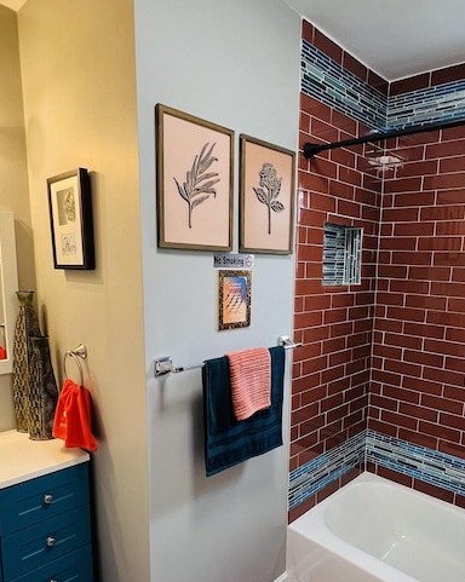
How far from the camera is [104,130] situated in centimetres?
158

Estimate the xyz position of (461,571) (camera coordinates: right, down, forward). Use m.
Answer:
(1.21, 1.47, 2.00)

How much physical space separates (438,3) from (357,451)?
218 centimetres

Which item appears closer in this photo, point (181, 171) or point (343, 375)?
point (181, 171)

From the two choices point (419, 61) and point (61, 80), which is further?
point (419, 61)

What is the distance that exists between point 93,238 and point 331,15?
1.33 m

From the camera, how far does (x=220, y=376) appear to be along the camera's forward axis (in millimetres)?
1603

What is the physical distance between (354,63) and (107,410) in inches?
78.5

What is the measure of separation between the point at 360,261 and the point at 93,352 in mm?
1509

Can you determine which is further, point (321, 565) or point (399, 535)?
point (399, 535)

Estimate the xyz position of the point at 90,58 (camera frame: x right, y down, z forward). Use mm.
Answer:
(-454, -735, 1637)

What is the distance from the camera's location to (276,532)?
6.40 ft

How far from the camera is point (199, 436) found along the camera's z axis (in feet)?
5.25

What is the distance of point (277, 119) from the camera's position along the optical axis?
189cm

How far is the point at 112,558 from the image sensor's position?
5.42ft

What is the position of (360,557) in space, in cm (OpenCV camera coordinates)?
(57, 118, 174)

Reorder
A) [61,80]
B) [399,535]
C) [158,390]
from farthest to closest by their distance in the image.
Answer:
[399,535] > [61,80] > [158,390]

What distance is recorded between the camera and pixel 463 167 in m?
2.24

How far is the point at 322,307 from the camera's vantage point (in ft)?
7.15

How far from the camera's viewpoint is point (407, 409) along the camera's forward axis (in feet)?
7.90

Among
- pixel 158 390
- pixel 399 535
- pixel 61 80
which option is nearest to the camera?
pixel 158 390

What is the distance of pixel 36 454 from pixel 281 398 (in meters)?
1.00

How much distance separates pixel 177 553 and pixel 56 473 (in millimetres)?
548
